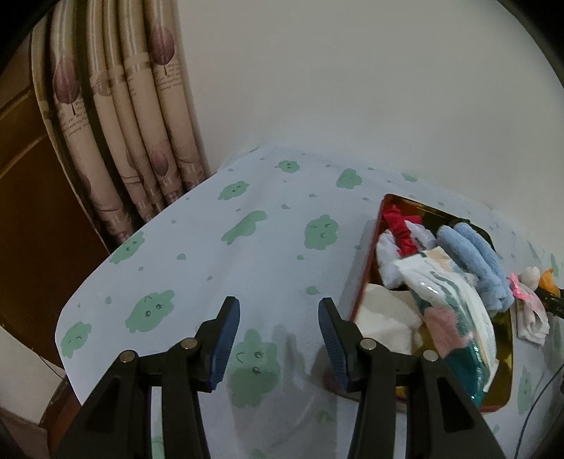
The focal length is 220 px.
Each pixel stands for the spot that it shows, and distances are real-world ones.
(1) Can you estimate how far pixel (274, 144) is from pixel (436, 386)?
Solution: 0.547 m
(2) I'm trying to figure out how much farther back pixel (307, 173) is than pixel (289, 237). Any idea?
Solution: 0.124 m
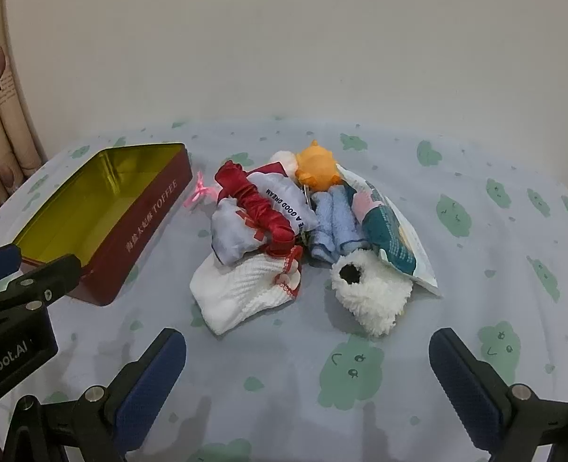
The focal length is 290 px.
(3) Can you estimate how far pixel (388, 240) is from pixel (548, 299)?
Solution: 0.216 m
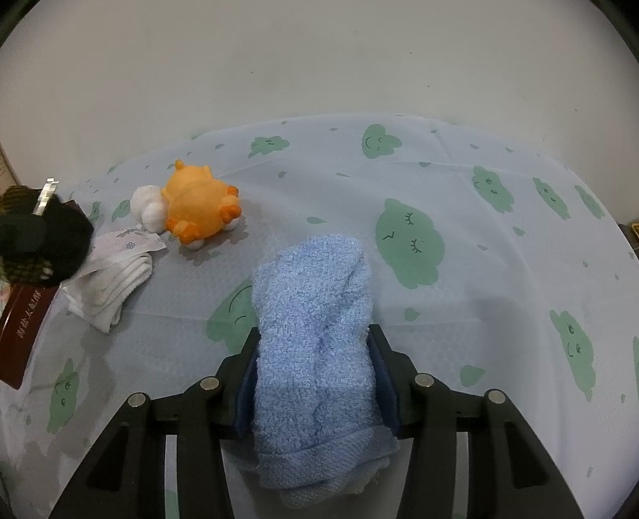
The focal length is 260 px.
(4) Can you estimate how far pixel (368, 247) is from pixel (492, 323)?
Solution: 0.090 m
